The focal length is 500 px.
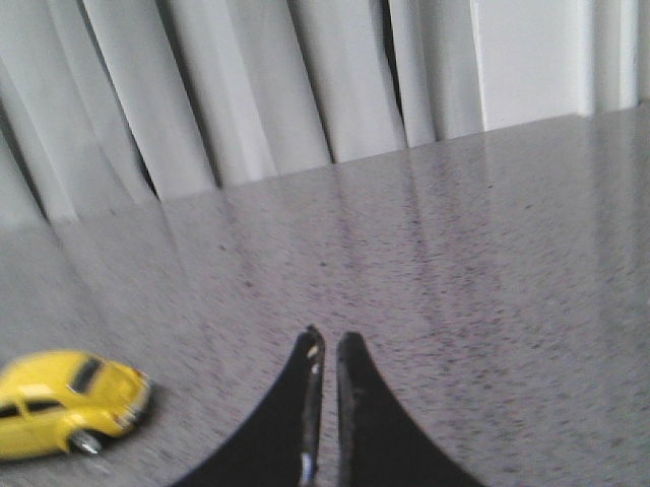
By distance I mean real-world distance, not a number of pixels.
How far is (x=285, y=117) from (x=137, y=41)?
19.3 cm

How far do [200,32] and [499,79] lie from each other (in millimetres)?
369

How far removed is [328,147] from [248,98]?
120 mm

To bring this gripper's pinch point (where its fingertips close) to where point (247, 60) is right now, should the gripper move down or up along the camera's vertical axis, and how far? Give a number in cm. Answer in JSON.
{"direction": "up", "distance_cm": 23.9}

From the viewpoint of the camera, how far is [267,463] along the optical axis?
66mm

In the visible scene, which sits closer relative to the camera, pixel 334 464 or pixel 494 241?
pixel 334 464

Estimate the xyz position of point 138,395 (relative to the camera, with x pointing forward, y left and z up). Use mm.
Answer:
(265, 100, -86)

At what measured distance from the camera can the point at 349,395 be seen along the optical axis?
0.08 meters

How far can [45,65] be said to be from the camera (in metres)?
0.59

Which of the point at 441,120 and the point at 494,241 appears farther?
the point at 441,120

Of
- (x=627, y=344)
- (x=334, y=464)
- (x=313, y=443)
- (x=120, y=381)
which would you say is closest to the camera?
(x=313, y=443)

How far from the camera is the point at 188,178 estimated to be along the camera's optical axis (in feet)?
2.16

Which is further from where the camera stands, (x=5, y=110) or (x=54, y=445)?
(x=5, y=110)

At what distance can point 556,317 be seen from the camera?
0.881 feet

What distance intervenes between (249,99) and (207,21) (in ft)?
0.33

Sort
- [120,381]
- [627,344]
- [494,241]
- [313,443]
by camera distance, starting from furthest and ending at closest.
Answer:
[494,241] → [120,381] → [627,344] → [313,443]

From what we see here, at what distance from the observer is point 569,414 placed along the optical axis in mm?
209

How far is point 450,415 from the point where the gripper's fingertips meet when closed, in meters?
0.13

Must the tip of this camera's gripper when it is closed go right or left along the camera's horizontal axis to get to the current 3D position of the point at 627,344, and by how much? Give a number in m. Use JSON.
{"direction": "right", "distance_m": 0.141}

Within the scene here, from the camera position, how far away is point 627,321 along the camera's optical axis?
0.25m

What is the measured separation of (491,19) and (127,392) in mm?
556

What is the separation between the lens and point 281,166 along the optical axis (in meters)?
0.66

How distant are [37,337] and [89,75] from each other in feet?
1.16

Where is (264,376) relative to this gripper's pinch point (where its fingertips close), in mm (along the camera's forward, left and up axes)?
(158, 36, -48)

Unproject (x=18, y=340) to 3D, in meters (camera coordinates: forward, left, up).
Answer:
(0.386, 0.238, -0.083)

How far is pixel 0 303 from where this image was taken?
0.46 meters

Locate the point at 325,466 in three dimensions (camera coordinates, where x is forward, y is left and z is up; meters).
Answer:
(0.094, 0.001, -0.044)
